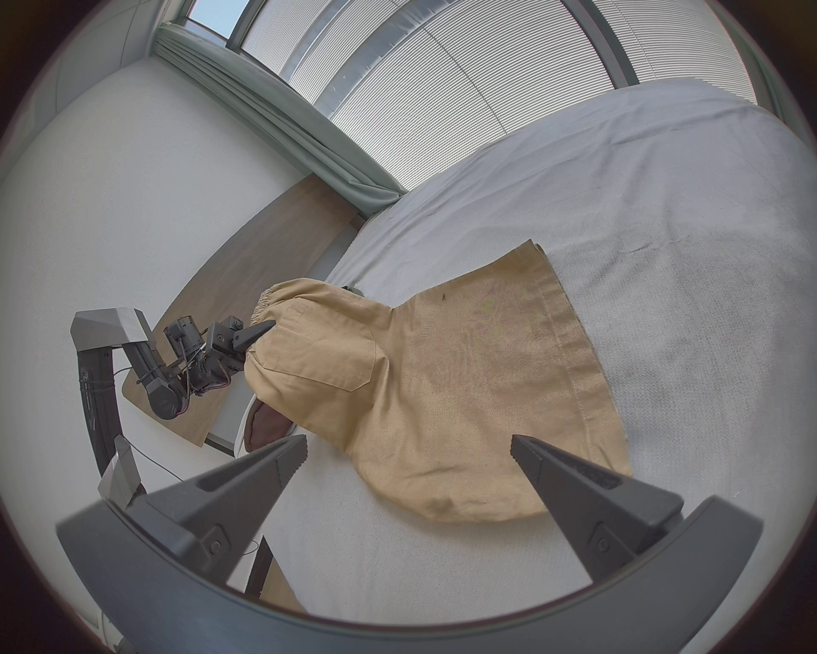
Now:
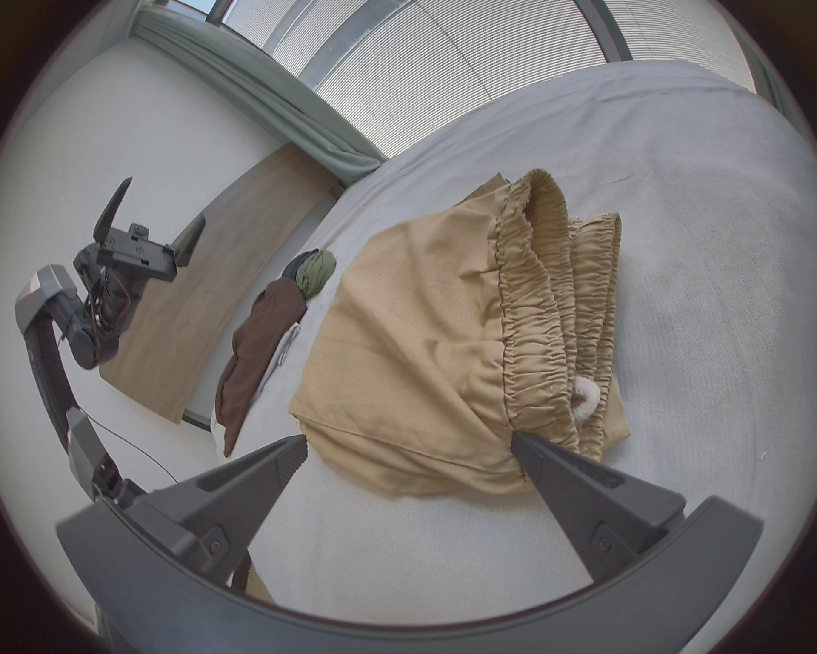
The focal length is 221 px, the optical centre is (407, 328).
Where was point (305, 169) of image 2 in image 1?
[327, 201]
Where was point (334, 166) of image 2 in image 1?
[355, 198]
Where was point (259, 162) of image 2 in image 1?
[283, 193]
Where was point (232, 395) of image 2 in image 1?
[264, 428]
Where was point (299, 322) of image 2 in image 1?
hidden
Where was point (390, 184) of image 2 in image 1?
[414, 223]
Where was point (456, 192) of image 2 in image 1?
[486, 246]
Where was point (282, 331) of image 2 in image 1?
hidden
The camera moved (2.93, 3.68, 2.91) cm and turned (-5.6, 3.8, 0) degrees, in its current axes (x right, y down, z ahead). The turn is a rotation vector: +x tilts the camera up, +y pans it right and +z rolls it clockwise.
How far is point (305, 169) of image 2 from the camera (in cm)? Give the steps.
Same point in image 1: (327, 201)
Lens distortion: too large to triangulate
Depth by eye ≈ 103.9 cm
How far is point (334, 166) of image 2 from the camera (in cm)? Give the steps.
Same point in image 1: (355, 198)
Lens distortion: too large to triangulate
Depth by eye ≈ 102.7 cm
